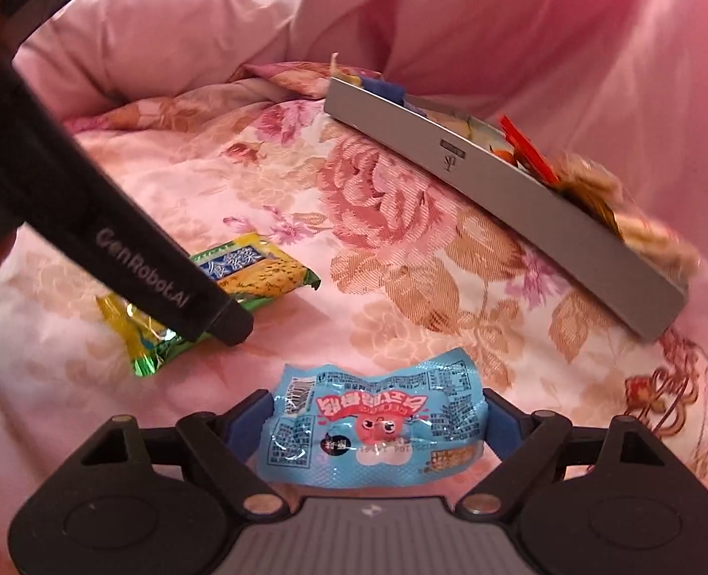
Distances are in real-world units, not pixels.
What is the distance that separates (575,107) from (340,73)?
32.0 centimetres

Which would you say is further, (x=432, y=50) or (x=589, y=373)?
(x=432, y=50)

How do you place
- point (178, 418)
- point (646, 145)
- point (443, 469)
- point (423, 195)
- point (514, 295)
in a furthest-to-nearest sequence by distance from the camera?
point (646, 145)
point (423, 195)
point (514, 295)
point (178, 418)
point (443, 469)

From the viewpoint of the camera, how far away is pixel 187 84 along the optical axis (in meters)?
0.381

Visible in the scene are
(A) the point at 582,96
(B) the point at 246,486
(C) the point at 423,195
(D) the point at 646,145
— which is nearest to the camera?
(B) the point at 246,486

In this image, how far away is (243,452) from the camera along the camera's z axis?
0.338ft

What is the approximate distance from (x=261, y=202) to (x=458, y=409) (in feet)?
0.777

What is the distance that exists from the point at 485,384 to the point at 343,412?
0.362 feet

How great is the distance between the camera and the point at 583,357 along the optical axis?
0.190 metres

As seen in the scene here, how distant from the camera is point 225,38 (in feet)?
1.187

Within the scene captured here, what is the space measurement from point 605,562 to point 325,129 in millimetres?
366

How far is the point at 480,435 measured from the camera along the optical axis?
0.368 ft

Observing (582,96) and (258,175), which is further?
(582,96)

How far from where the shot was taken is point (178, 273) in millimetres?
90

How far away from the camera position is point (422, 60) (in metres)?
0.442

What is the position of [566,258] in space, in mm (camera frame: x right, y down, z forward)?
(127, -19, 198)

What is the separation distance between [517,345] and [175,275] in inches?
7.85

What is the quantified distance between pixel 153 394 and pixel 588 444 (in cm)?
15.8

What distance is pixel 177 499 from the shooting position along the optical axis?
0.052 metres

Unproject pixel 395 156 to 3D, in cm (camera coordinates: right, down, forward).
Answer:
(3.4, -10.9, 29.3)

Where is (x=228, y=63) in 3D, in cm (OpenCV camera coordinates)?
(-15.9, -27.9, 38.3)

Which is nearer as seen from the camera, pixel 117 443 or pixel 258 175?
pixel 117 443

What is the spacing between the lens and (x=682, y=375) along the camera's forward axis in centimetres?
15.7
